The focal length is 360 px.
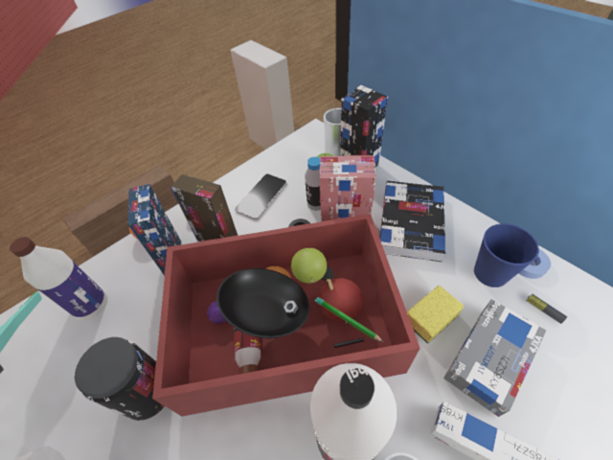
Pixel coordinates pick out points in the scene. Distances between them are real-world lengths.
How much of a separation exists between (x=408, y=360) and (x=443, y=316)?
0.122 m

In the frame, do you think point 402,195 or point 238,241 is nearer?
point 238,241

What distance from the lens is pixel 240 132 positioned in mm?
2575

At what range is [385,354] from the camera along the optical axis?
20.05 inches

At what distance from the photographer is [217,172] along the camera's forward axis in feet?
7.639

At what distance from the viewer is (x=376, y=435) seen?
0.334 m

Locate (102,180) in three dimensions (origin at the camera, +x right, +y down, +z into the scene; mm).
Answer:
(-1341, -323, 2341)

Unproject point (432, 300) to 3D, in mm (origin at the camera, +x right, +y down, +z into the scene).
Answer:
(227, 127, 644)

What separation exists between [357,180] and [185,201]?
0.333 metres

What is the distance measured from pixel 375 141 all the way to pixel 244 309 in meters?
0.500

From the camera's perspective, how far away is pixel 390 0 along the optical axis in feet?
2.765

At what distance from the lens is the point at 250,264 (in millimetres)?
717

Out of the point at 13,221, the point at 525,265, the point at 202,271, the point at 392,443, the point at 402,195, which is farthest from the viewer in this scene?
the point at 13,221

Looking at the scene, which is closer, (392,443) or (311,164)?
(392,443)

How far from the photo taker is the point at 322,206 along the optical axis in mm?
718

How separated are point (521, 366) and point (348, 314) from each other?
0.279 metres

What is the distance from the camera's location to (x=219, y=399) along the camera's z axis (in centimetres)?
54.4
